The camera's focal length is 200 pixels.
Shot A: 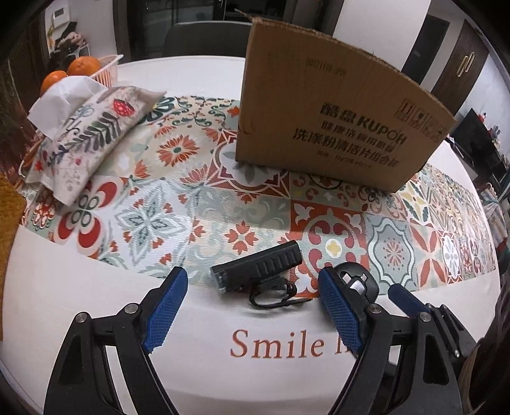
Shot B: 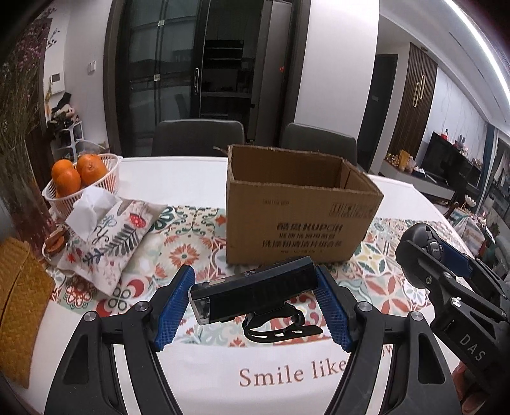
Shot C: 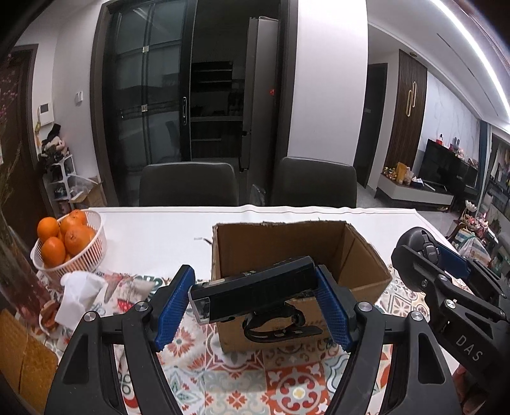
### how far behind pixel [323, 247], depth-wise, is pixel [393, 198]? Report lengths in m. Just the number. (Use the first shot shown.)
0.051

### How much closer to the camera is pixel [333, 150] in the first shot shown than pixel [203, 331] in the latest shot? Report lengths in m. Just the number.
0.109

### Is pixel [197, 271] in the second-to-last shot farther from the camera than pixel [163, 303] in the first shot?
Yes

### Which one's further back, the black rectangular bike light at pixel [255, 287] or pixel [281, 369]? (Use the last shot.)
pixel [281, 369]

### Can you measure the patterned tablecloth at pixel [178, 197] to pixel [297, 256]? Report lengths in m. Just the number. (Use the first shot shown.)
0.126

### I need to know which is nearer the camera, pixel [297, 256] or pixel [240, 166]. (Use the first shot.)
pixel [297, 256]

